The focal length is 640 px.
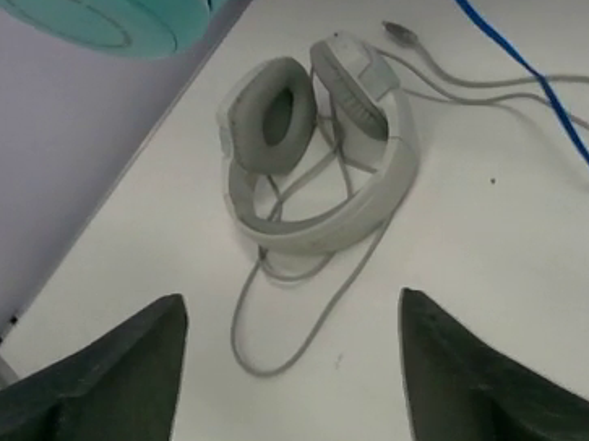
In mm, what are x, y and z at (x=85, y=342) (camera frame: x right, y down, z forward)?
(-220, 129, 680)

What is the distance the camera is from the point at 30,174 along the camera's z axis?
2.644 feet

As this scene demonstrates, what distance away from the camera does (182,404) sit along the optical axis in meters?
0.56

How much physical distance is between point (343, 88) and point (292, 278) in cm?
16.9

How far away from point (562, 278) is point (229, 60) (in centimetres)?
53.2

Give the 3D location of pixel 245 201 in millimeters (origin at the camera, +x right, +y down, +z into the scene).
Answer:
(-46, -18, 613)

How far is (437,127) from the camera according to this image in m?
0.57

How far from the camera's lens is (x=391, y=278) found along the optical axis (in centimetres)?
51.0

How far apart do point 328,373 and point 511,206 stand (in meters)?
0.19

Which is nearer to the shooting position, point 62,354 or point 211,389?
point 211,389

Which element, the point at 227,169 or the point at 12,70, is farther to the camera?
the point at 12,70

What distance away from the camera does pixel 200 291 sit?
2.046 feet

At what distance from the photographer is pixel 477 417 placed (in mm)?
80

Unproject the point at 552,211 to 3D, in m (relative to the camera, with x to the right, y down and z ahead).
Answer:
(0.189, -0.007, 0.462)

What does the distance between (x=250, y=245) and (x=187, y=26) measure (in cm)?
44.6

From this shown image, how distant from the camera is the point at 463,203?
20.06 inches

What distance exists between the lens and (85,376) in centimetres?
9.4

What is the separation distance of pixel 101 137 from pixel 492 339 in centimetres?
60.4

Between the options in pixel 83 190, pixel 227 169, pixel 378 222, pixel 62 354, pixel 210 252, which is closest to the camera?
pixel 378 222

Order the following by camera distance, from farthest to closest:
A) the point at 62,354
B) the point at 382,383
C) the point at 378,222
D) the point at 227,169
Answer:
1. the point at 62,354
2. the point at 227,169
3. the point at 378,222
4. the point at 382,383

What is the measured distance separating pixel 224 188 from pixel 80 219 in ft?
1.11

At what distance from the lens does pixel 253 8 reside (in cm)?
86.0
